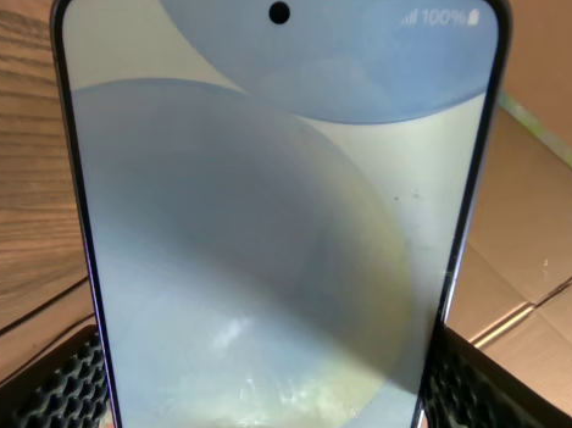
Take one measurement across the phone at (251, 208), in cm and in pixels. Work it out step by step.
Actual size ≈ 7.1 cm
Edge pixels: (79, 208), (470, 208)
Size in the image = 470 - 79 = 391 px
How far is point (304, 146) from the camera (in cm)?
6.8
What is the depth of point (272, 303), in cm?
8.0
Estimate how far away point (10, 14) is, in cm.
13.0
